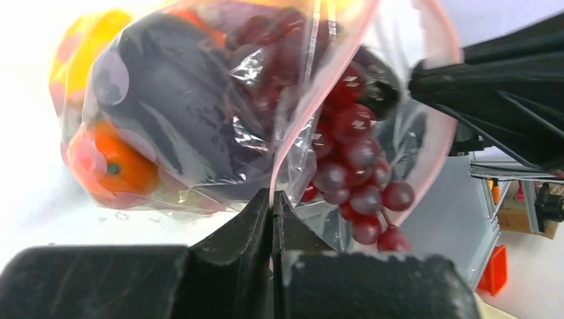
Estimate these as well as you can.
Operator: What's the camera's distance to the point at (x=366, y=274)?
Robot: Around 3.1cm
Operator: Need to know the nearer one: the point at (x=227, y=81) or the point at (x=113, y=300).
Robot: The point at (x=113, y=300)
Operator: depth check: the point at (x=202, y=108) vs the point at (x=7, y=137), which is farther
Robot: The point at (x=7, y=137)
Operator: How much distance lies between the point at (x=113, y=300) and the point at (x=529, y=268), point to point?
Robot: Around 301.8cm
